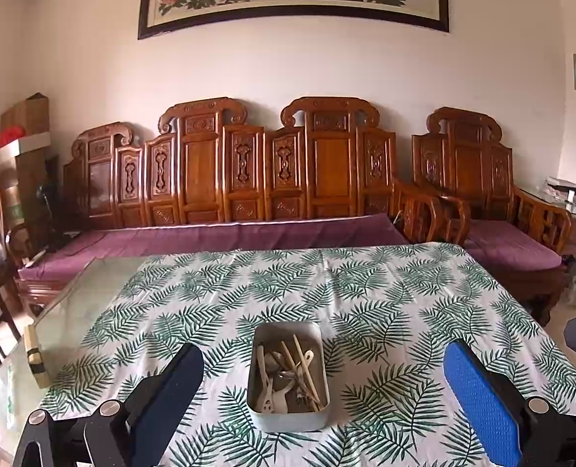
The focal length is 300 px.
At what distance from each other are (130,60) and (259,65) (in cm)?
83.1

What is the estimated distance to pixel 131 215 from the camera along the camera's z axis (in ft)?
5.37

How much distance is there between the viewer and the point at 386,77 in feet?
4.75

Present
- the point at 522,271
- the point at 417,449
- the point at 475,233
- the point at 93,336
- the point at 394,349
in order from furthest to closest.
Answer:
1. the point at 475,233
2. the point at 522,271
3. the point at 93,336
4. the point at 394,349
5. the point at 417,449

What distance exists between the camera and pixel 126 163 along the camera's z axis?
1604 millimetres

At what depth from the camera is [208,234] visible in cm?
143.9

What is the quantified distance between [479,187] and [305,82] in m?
1.17

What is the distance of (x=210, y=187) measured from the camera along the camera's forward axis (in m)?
1.60

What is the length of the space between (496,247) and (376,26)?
134.0 centimetres

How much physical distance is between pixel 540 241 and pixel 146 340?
179.1 centimetres

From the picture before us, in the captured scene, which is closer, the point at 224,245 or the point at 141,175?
the point at 224,245

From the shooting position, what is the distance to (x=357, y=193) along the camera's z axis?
1.57 meters

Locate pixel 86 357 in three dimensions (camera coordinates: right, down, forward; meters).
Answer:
(-0.467, 0.260, 0.523)

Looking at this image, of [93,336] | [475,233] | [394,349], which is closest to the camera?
[394,349]

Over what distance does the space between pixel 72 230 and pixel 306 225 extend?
154.8 centimetres

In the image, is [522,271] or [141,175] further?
[141,175]

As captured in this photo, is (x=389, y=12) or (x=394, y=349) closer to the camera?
(x=394, y=349)

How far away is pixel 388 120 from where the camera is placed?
1529 millimetres

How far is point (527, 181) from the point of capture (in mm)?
1553

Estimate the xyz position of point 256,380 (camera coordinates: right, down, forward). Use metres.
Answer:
(-0.059, 0.249, 0.471)

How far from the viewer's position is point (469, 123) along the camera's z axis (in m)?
1.45

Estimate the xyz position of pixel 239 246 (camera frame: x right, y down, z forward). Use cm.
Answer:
(-21.0, 5.5, 129.4)

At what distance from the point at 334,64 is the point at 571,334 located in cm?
166.8
